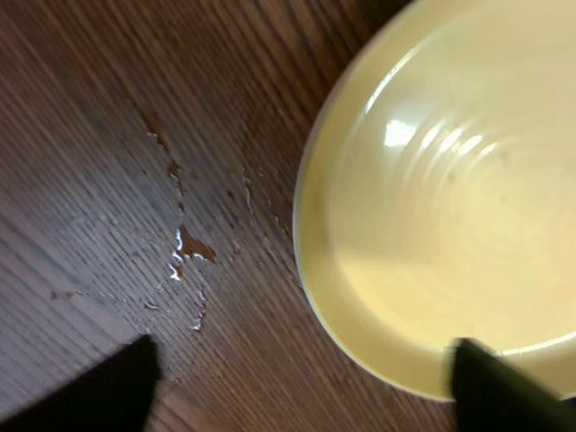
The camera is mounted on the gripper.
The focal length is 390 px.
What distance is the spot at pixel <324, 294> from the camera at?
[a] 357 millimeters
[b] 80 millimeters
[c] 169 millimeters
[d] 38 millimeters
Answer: [c]
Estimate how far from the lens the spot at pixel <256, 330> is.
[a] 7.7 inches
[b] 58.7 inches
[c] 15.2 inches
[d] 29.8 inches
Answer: [a]
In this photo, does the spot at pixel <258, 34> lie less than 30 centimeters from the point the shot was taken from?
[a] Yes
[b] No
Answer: [a]
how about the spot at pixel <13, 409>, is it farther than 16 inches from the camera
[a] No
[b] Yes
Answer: [a]
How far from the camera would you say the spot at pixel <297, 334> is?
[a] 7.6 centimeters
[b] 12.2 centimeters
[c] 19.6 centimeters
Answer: [c]
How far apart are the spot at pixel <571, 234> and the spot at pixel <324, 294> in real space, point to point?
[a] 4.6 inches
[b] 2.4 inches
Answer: [a]
